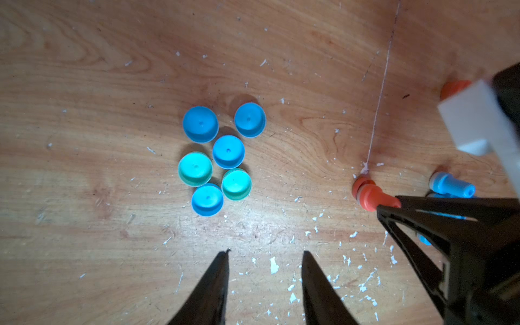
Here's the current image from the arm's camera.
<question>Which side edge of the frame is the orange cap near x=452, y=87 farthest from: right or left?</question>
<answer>Left.</answer>
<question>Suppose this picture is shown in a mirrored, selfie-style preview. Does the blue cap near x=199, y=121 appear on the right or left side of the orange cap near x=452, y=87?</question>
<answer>Right.</answer>
